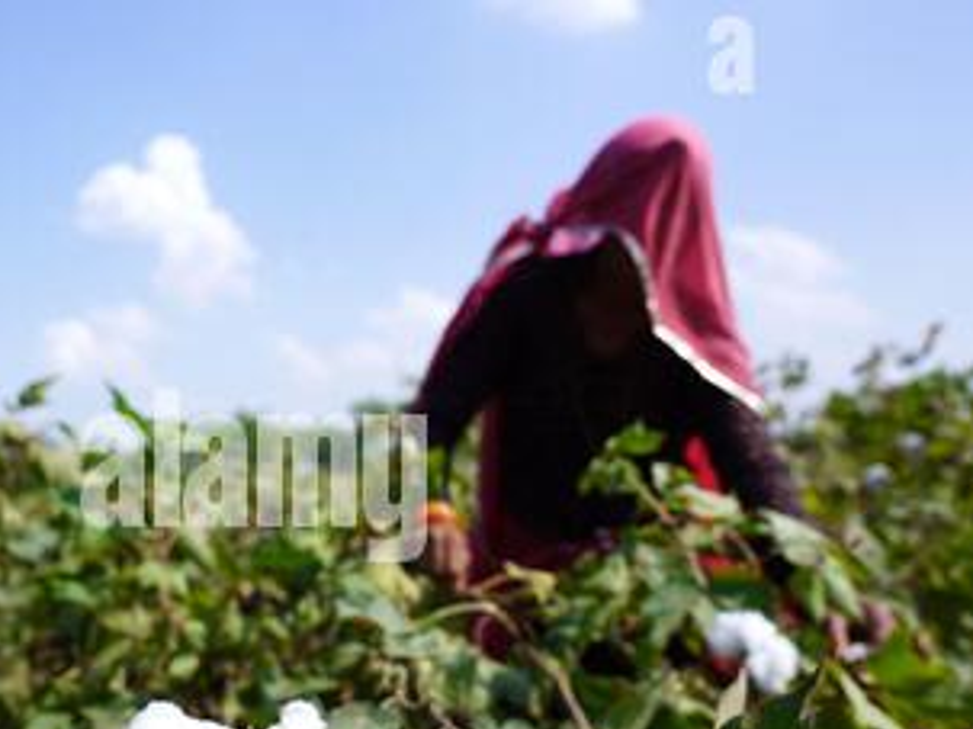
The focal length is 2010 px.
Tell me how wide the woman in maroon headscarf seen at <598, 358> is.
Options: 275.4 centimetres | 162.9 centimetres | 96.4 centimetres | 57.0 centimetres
57.0 centimetres

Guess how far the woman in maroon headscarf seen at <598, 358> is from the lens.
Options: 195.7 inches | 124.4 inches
124.4 inches

